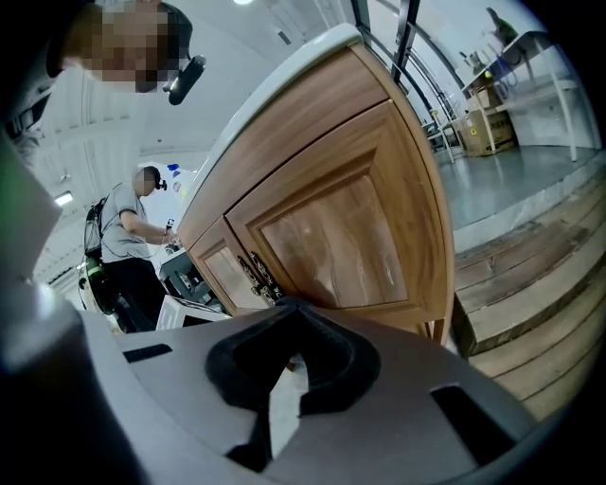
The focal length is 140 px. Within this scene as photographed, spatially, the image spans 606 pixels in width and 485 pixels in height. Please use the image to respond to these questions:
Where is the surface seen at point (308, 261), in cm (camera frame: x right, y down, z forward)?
(1.1, 3.6, 21.0)

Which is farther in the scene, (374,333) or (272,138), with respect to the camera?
(272,138)

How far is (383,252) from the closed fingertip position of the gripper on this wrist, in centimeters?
12.1

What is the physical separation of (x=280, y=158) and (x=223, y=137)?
0.100 m

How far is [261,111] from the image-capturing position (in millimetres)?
133

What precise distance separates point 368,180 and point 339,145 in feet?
0.148

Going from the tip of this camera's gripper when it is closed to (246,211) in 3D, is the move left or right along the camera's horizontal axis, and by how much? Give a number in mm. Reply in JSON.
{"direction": "left", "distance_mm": 74}

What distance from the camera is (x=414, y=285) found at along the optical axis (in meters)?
0.148

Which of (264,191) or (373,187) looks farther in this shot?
(264,191)

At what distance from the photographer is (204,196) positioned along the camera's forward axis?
0.772 ft

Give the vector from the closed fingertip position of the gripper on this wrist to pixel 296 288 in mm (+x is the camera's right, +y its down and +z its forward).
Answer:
(0, 36, 137)

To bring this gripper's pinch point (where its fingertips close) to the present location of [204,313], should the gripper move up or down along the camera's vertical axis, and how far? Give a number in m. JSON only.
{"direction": "down", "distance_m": 0.022}

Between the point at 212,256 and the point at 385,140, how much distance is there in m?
0.390

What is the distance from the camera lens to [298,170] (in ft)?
0.489

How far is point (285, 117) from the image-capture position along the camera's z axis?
0.422ft

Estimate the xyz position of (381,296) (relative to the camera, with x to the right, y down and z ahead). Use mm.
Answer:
(116, 86, 182)

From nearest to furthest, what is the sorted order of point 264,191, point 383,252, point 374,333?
point 374,333, point 383,252, point 264,191

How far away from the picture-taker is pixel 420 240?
0.124 m

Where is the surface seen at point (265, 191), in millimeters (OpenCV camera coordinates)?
(-46, -60, 178)

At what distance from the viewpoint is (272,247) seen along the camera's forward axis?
22.7 centimetres

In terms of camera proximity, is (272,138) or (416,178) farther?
(272,138)

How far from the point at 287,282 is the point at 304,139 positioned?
21.2 centimetres

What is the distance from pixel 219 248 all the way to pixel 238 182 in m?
0.168

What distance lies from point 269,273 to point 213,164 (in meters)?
0.205

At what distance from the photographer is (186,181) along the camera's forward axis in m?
0.374

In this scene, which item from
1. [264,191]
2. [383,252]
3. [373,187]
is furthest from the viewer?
[264,191]

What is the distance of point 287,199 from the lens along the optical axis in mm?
172
